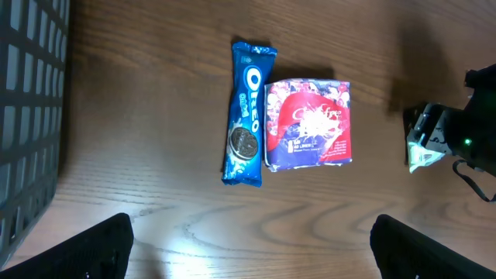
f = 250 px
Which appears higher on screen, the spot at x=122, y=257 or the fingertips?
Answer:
The fingertips are higher in the photo.
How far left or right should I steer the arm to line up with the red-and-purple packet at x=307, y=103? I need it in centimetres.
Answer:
The left-right offset of the red-and-purple packet at x=307, y=103 with respect to the end effector is 7.7 centimetres right.
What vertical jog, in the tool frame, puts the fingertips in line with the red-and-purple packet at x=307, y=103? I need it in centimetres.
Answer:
The up/down move of the end effector in its own frame that lines it up with the red-and-purple packet at x=307, y=103 is 3.2 centimetres down.
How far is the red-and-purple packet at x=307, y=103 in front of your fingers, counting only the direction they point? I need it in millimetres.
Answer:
The approach-axis offset between the TCP and the red-and-purple packet at x=307, y=103 is 254 millimetres.
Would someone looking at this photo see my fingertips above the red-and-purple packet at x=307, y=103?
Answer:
No.
